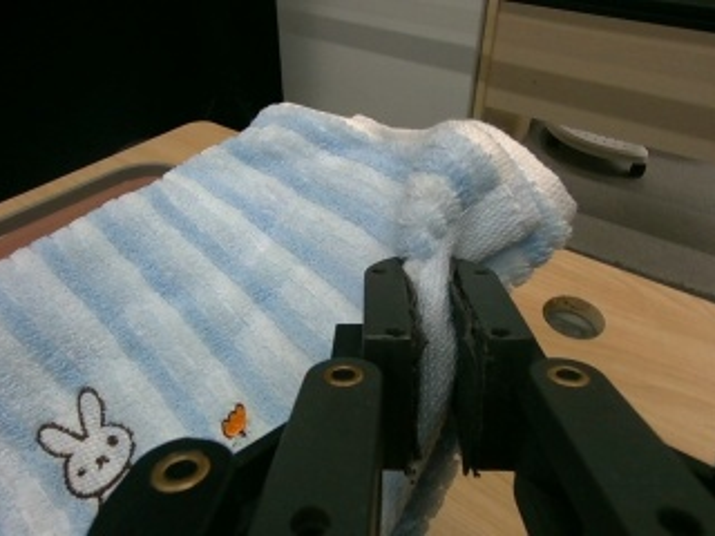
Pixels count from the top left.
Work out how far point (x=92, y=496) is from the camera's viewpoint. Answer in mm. ~111 millimeters.
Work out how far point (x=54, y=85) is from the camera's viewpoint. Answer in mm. ~1158 millimeters.
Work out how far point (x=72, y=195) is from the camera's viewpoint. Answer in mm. ~372 millimeters.
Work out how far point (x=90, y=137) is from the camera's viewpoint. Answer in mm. ~1278 millimeters.
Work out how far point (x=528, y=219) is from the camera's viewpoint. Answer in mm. ~133 millimeters.
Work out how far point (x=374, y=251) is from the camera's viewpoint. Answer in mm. ~157 millimeters.
